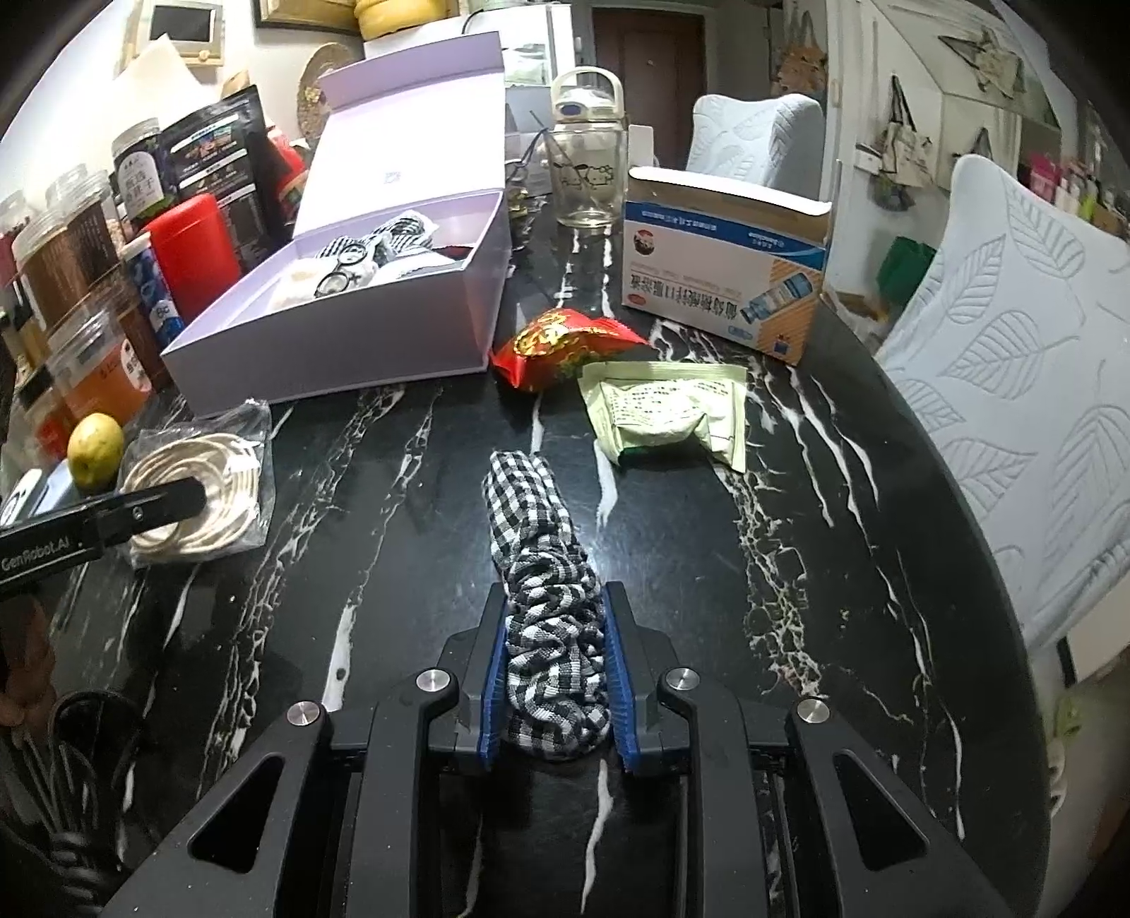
From this photo, how wide is the black-and-white checked fabric scrunchie @ <555, 619>? Answer in mm. ~23 mm.
How far is the lilac box @ <414, 135> located from the red packet @ <558, 342>? Answer in mm. ~365 mm.
I need to know which is nearer the camera, the black-and-white checked fabric scrunchie @ <555, 619> or the lilac box. The black-and-white checked fabric scrunchie.
